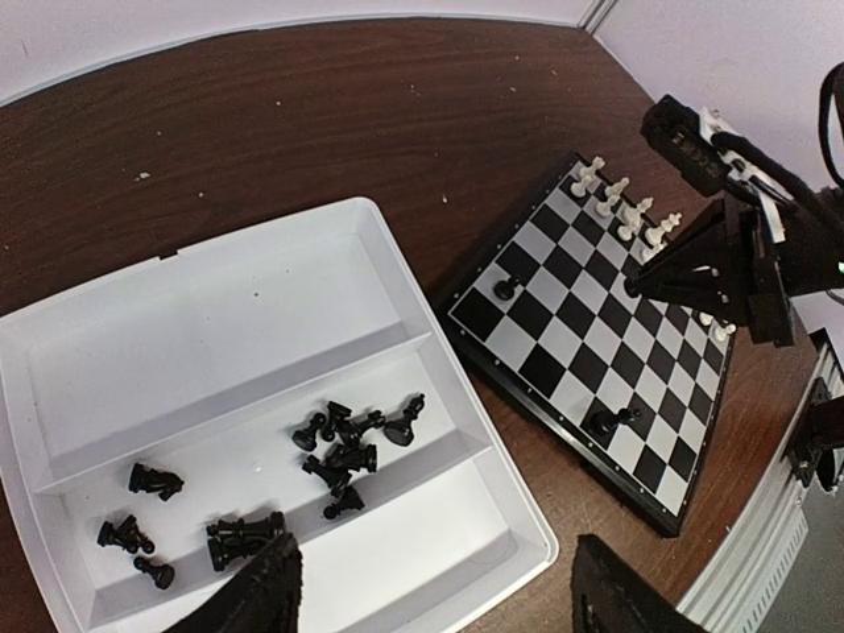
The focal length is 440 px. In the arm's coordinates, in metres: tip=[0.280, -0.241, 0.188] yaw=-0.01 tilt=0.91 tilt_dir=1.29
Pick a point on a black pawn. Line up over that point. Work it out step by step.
Black pawn: at (306, 435)
Spot straight below the gripper: (343, 540)
Error right in the picture ≈ -0.027 m
Error up in the picture ≈ 0.061 m
Picture right, in the arm's axes = (cos(yaw), sin(yaw)) = (cos(-0.01), sin(-0.01)) = (1.000, -0.010)
Picture up, in the arm's axes = (-sin(yaw), cos(yaw)) = (0.010, 1.000)
Move = error right × picture right + error up × picture up = -0.027 × (1.000, -0.010) + 0.061 × (0.010, 1.000) = (-0.026, 0.061) m
Target = tip + move = (0.280, -0.241) + (-0.026, 0.061) = (0.254, -0.180) m
Length of the move = √((-0.026)² + 0.061²) = 0.066 m
Already lined up (within 0.02 m)? 0.066 ≥ 0.02, so no
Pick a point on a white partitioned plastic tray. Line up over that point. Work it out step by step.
White partitioned plastic tray: at (182, 363)
Spot straight below the gripper: (343, 540)
Error right in the picture ≈ -0.111 m
Error up in the picture ≈ 0.097 m
Picture right, in the arm's axes = (cos(yaw), sin(yaw)) = (cos(-0.01), sin(-0.01)) = (1.000, -0.010)
Picture up, in the arm's axes = (-sin(yaw), cos(yaw)) = (0.010, 1.000)
Move = error right × picture right + error up × picture up = -0.111 × (1.000, -0.010) + 0.097 × (0.010, 1.000) = (-0.110, 0.098) m
Target = tip + move = (0.280, -0.241) + (-0.110, 0.098) = (0.170, -0.143) m
Length of the move = √((-0.110)² + 0.098²) = 0.147 m
Already lined up (within 0.02 m)? 0.147 ≥ 0.02, so no
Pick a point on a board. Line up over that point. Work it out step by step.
Board: at (575, 348)
Spot straight below the gripper: (343, 540)
Error right in the picture ≈ 0.167 m
Error up in the picture ≈ 0.142 m
Picture right, in the arm's axes = (cos(yaw), sin(yaw)) = (cos(-0.01), sin(-0.01)) = (1.000, -0.010)
Picture up, in the arm's axes = (-sin(yaw), cos(yaw)) = (0.010, 1.000)
Move = error right × picture right + error up × picture up = 0.167 × (1.000, -0.010) + 0.142 × (0.010, 1.000) = (0.168, 0.140) m
Target = tip + move = (0.280, -0.241) + (0.168, 0.140) = (0.448, -0.101) m
Length of the move = √(0.168² + 0.140²) = 0.219 m
Already lined up (within 0.02 m)? 0.219 ≥ 0.02, so no
